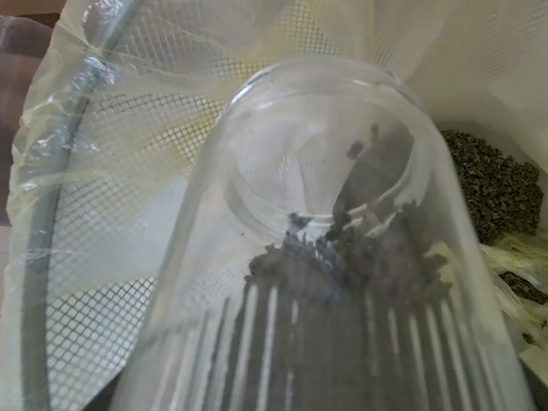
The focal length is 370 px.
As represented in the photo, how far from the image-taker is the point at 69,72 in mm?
171

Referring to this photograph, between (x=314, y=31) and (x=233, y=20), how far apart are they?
4.2cm

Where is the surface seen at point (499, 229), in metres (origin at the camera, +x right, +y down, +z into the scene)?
(0.195, 0.019, 0.303)

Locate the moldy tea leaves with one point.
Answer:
(344,257)

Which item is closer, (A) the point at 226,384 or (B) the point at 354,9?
(A) the point at 226,384

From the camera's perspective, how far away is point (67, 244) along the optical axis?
18.8 cm

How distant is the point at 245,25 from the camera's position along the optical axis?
0.579ft

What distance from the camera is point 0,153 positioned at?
0.363 metres

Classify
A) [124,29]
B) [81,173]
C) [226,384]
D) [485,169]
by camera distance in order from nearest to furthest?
1. [226,384]
2. [124,29]
3. [81,173]
4. [485,169]

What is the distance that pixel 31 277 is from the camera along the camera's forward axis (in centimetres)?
18.0

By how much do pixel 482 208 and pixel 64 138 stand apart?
306 mm

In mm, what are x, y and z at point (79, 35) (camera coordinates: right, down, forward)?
(-84, -70, 166)

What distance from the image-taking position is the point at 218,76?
19.7 centimetres

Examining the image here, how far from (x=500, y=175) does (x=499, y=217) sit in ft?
0.109

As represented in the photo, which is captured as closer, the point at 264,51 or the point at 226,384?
the point at 226,384

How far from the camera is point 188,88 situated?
196 mm

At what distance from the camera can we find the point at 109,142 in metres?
0.191

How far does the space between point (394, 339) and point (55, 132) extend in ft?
0.574
